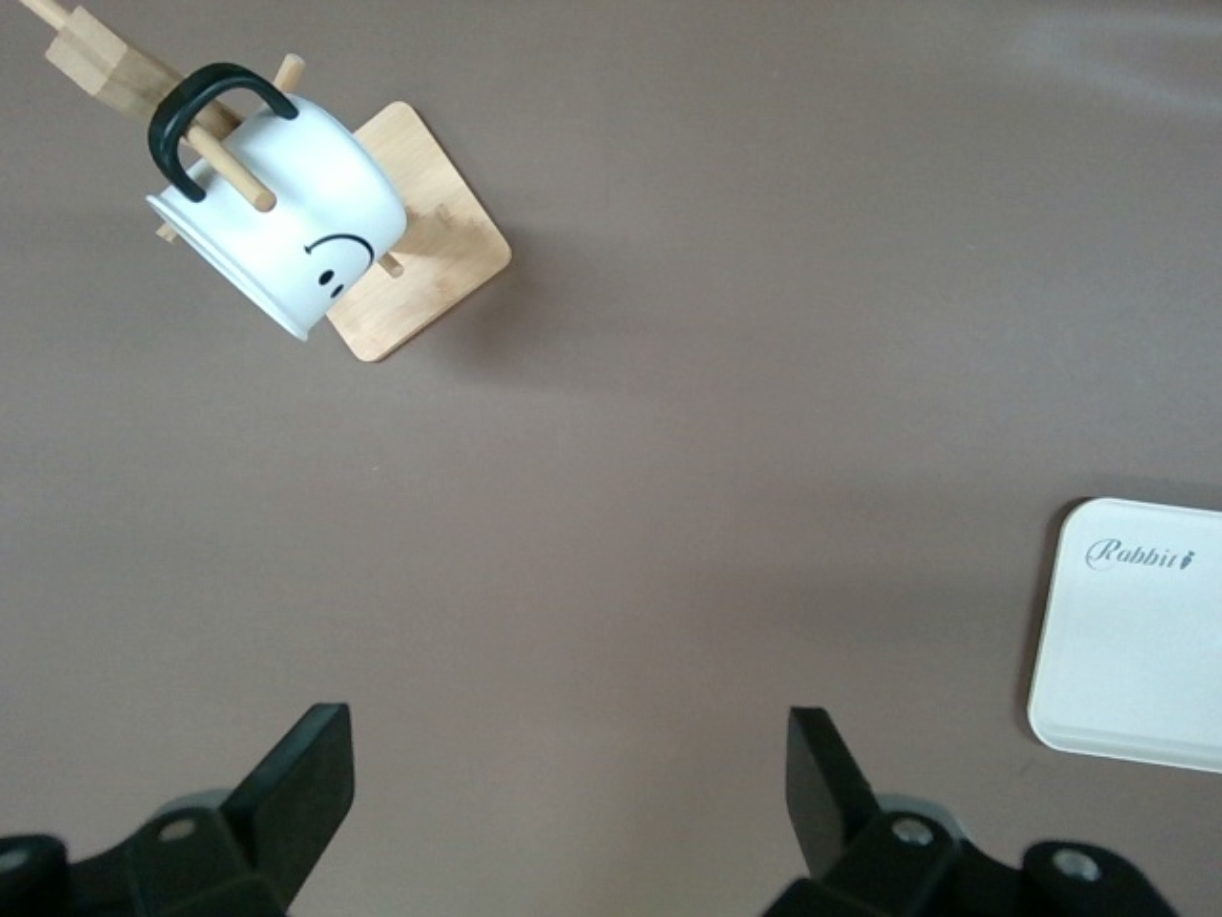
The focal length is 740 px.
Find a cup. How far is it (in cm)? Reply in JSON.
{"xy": [294, 256], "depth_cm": 34.6}
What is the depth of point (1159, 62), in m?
0.584
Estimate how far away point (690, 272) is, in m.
0.619
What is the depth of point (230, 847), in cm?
10.0
